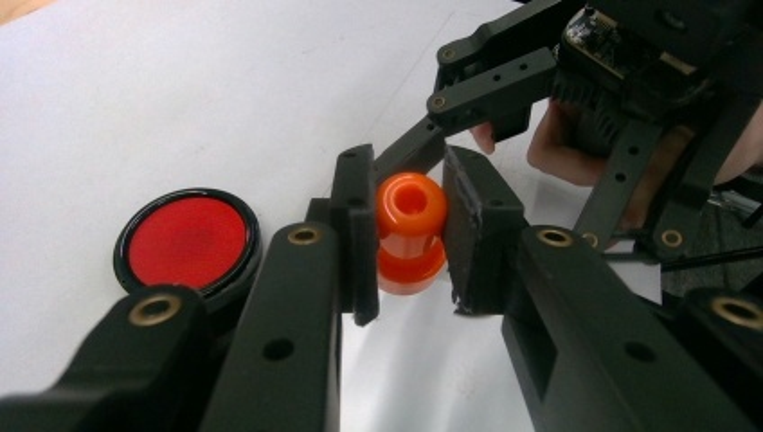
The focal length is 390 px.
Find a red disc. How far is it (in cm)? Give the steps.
Position in the image: (189, 238)
Endpoints: (133, 238), (244, 246)
Size in pixels = sqrt((244 - 133)^2 + (246 - 238)^2) = 111 px
True size: about 5.5 cm
Depth = focal length * true size / size in pixels = 390 * 5.5 / 111 = 19.3 cm
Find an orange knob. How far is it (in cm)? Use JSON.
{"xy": [411, 207], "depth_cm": 11.1}
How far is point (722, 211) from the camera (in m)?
1.139
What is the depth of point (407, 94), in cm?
30.0
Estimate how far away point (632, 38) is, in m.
0.135
